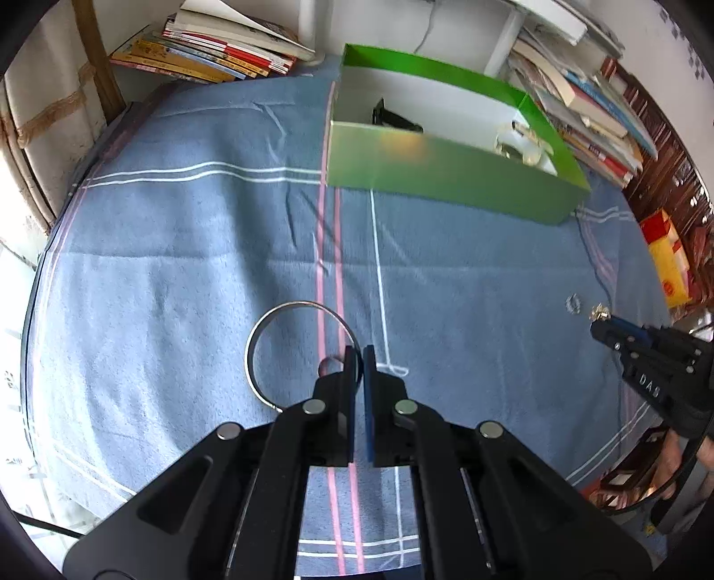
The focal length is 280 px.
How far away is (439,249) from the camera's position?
230mm

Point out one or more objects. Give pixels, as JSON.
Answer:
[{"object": "small silver ring", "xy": [327, 366]}, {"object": "thin silver bangle", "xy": [268, 330]}]

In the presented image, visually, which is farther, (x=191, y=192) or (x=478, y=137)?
(x=478, y=137)

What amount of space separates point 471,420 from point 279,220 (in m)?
0.222

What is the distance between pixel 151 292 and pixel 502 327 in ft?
0.970

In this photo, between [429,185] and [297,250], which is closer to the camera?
[297,250]

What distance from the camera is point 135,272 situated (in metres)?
0.183

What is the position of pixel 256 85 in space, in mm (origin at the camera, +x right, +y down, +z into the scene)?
(-143, -280, 296)

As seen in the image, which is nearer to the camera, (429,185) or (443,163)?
(443,163)

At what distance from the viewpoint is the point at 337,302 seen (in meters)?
0.199

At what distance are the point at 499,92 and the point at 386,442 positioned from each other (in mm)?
441

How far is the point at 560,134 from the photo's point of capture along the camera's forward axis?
0.329m

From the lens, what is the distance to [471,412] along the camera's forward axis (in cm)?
17.9

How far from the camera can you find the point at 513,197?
0.233 metres

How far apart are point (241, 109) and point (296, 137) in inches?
4.10

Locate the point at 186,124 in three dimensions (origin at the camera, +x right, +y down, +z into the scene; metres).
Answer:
(-0.219, -0.204, 0.259)

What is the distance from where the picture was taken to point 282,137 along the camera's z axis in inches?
10.28

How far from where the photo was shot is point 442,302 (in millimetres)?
211
